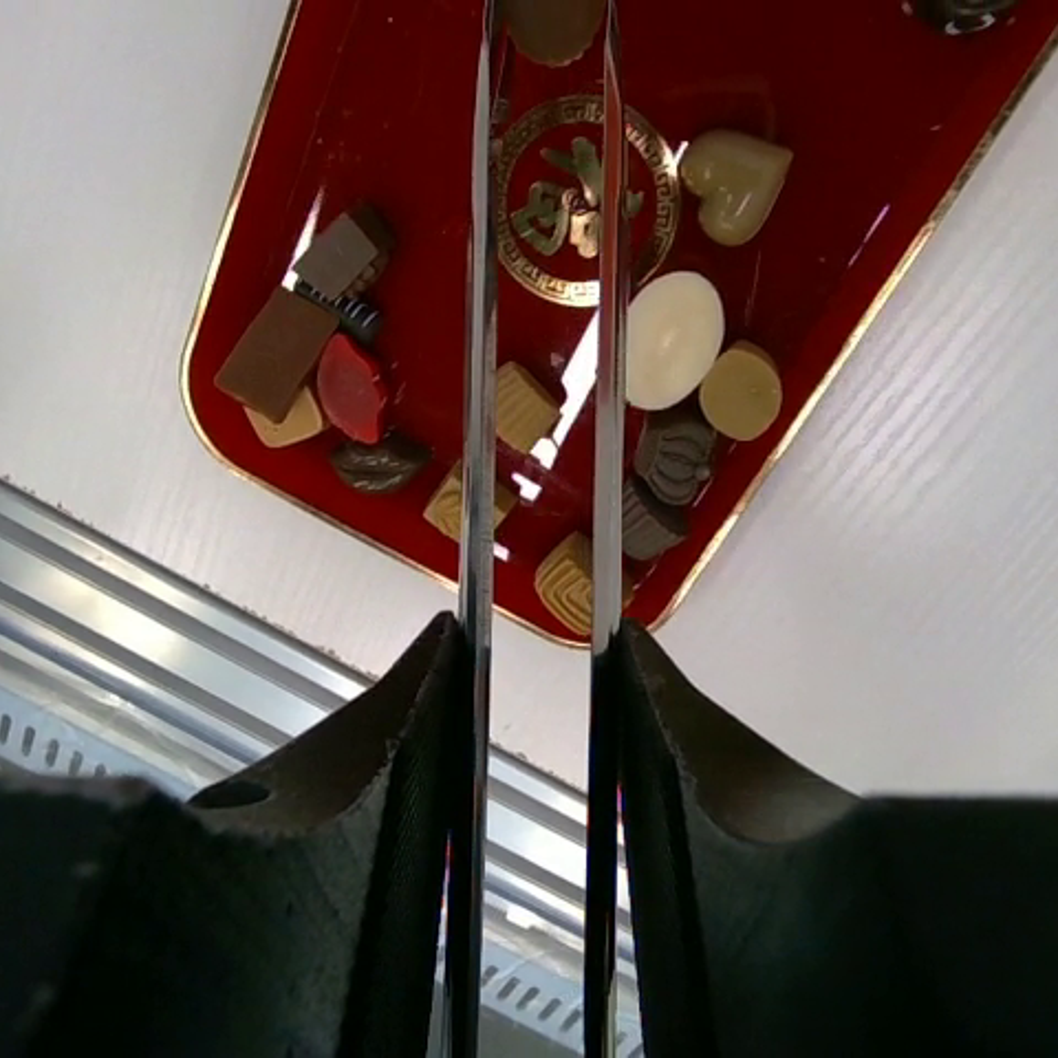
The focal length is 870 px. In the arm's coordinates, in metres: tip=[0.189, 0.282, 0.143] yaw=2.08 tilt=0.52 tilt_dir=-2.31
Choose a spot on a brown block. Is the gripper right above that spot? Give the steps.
Brown block: pixel (347, 254)
Going straight down, the gripper lands at: (617, 438)
Gap right in the picture ≈ -0.074 m
Gap up in the picture ≈ 0.054 m
Picture right, in the arm's axes = (cos(yaw), sin(yaw)) = (cos(2.08), sin(2.08)) = (-0.487, 0.873)
Picture up, in the arm's axes = (-sin(yaw), cos(yaw)) = (-0.873, -0.487)
Move = gap right × picture right + gap up × picture up = -0.074 × (-0.487, 0.873) + 0.054 × (-0.873, -0.487) = (-0.011, -0.091) m
Target = tip + move = (0.189, 0.282) + (-0.011, -0.091) = (0.178, 0.191) m
Distance to move = √((-0.011)² + (-0.091)²) = 0.092 m
Lined up (within 0.02 m)? 0.092 ≥ 0.02, so no
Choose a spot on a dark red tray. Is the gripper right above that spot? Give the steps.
Dark red tray: pixel (887, 104)
Going straight down, the gripper lands at: (617, 438)
Gap right in the picture ≈ 0.065 m
Gap up in the picture ≈ 0.092 m
Picture right, in the arm's axes = (cos(yaw), sin(yaw)) = (cos(2.08), sin(2.08)) = (-0.487, 0.873)
Picture up, in the arm's axes = (-sin(yaw), cos(yaw)) = (-0.873, -0.487)
Move = gap right × picture right + gap up × picture up = 0.065 × (-0.487, 0.873) + 0.092 × (-0.873, -0.487) = (-0.112, 0.012) m
Target = tip + move = (0.189, 0.282) + (-0.112, 0.012) = (0.077, 0.294) m
Distance to move = √((-0.112)² + 0.012²) = 0.113 m
Lined up (within 0.02 m)? 0.113 ≥ 0.02, so no
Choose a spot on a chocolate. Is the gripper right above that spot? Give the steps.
Chocolate: pixel (265, 373)
Going straight down, the gripper lands at: (617, 438)
Gap right in the picture ≈ -0.099 m
Gap up in the picture ≈ 0.021 m
Picture right, in the arm's axes = (cos(yaw), sin(yaw)) = (cos(2.08), sin(2.08)) = (-0.487, 0.873)
Picture up, in the arm's axes = (-sin(yaw), cos(yaw)) = (-0.873, -0.487)
Move = gap right × picture right + gap up × picture up = -0.099 × (-0.487, 0.873) + 0.021 × (-0.873, -0.487) = (0.030, -0.097) m
Target = tip + move = (0.189, 0.282) + (0.030, -0.097) = (0.219, 0.185) m
Distance to move = √(0.030² + (-0.097)²) = 0.102 m
Lined up (within 0.02 m)? 0.102 ≥ 0.02, so no
